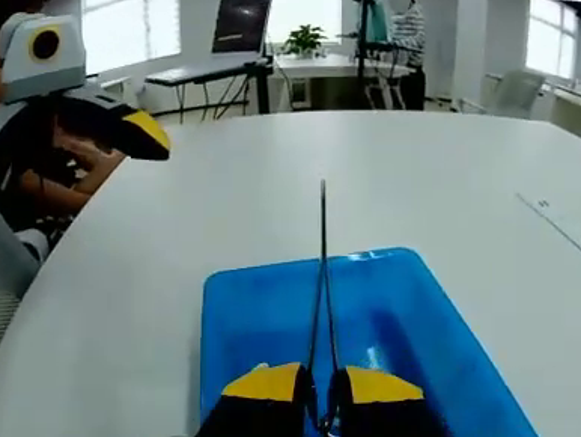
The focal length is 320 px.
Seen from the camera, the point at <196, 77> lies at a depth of 66.0 centimetres.
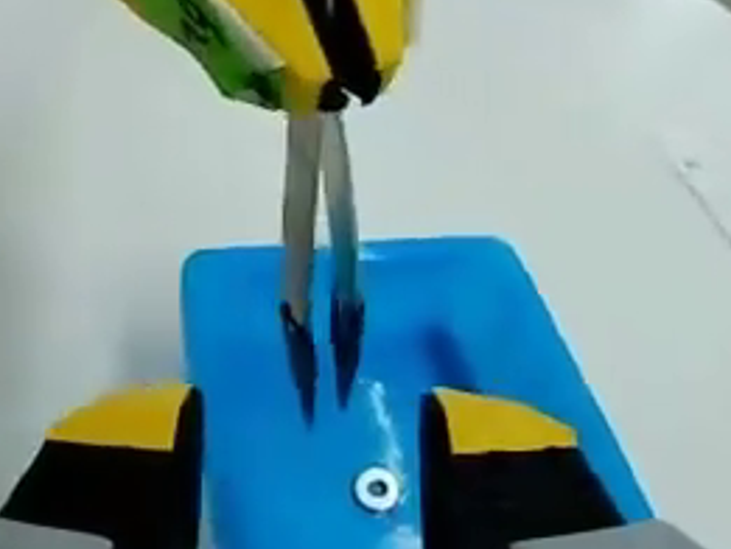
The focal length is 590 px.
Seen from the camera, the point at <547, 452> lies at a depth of 9.3 centimetres.
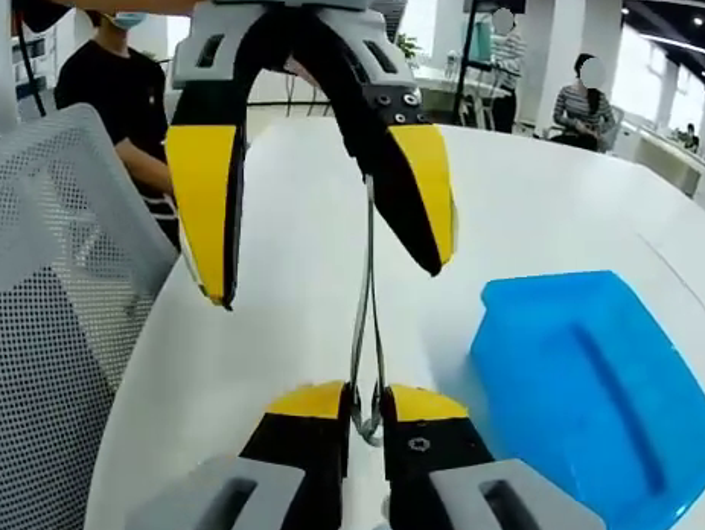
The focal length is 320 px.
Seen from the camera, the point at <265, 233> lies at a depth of 28.5 centimetres.
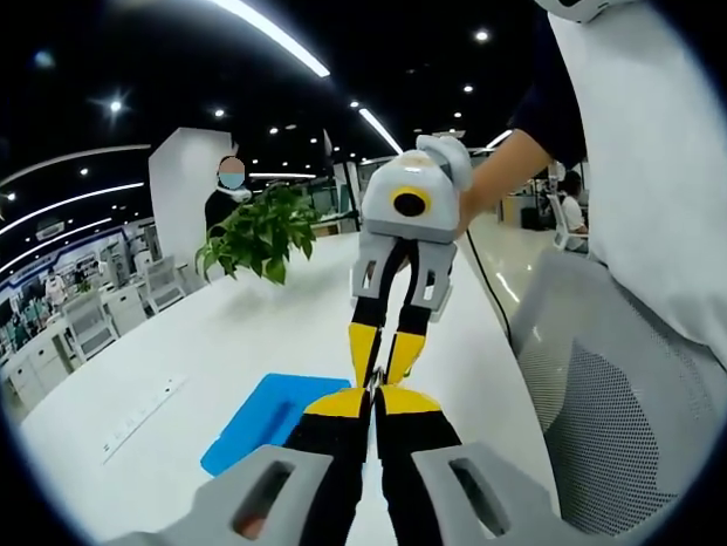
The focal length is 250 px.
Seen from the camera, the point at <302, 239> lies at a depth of 69.7 centimetres.
